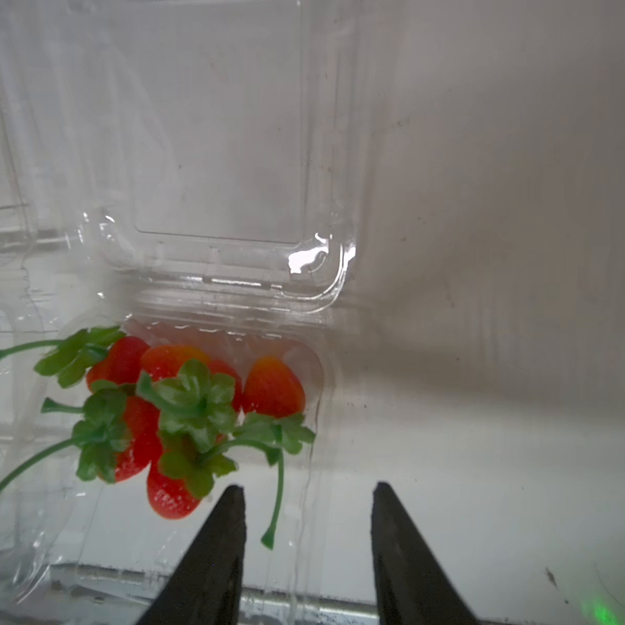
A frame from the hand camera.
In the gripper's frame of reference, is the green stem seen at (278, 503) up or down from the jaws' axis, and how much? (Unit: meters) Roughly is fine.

It's 0.05 meters down in the gripper's frame.

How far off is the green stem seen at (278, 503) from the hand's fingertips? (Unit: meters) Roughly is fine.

0.07 meters from the fingertips.

